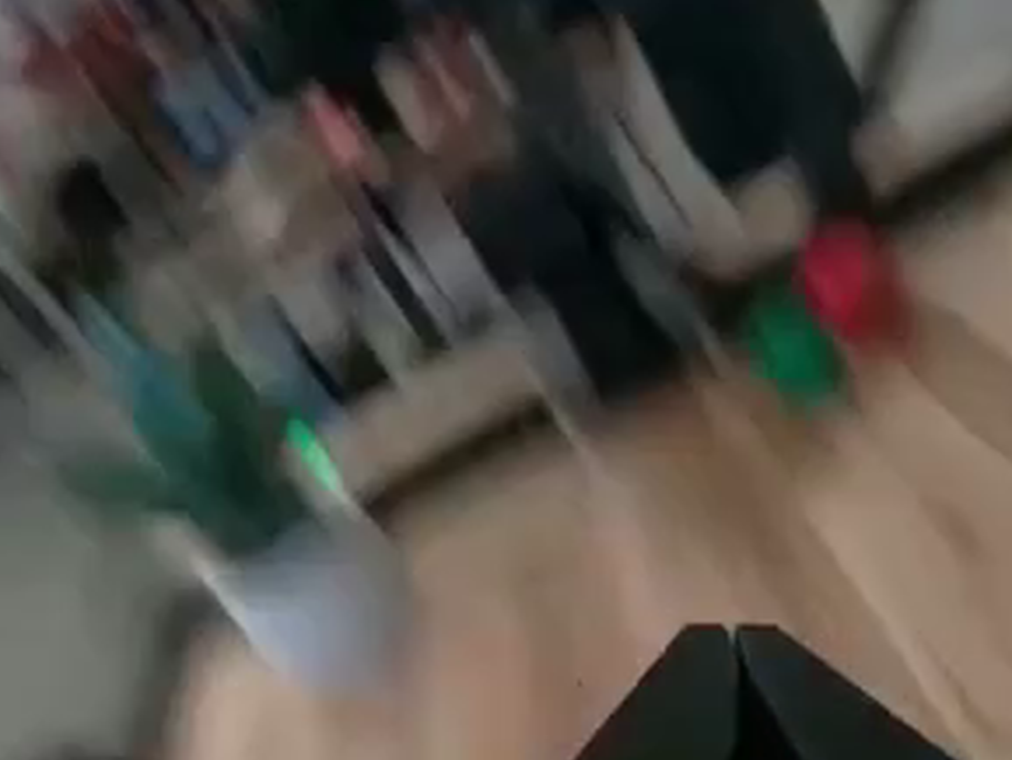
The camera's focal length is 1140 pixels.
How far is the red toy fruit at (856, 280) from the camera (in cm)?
65.1
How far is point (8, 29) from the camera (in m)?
3.591
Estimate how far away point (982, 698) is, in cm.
42.4
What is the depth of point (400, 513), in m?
0.776
